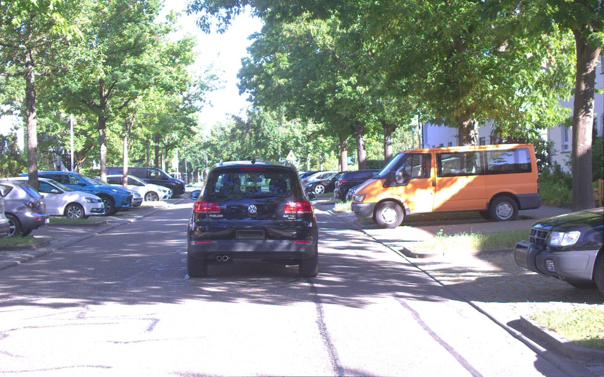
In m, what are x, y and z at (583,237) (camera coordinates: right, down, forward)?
(3.02, 0.56, 11.48)

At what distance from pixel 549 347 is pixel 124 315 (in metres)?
4.52

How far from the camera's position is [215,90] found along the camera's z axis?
3127 inches

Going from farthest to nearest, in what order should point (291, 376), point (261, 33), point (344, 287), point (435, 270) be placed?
point (261, 33) → point (435, 270) → point (344, 287) → point (291, 376)

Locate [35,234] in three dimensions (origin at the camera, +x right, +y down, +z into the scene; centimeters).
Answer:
(-594, 111, 2420)

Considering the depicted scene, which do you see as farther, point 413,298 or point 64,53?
point 64,53

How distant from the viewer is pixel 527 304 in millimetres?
11965

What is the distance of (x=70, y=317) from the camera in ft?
37.0

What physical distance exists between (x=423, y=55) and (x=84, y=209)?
12657 millimetres

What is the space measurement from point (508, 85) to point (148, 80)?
21.5 meters

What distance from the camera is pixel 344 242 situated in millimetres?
21677

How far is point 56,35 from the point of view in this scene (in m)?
29.3

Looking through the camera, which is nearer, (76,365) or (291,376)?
(291,376)

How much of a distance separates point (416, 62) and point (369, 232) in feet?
22.4

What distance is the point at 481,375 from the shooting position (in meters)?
8.01

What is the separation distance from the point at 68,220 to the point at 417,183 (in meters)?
10.6

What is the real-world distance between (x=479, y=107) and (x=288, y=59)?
2984cm

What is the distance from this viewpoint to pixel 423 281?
583 inches

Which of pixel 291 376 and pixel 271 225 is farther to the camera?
pixel 271 225

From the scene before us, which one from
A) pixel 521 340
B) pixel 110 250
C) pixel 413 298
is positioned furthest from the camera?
pixel 110 250

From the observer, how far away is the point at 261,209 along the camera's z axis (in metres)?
14.1

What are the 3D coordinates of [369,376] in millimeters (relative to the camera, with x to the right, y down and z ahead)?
(508, 1396, 7896)

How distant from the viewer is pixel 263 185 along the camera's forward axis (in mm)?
14224
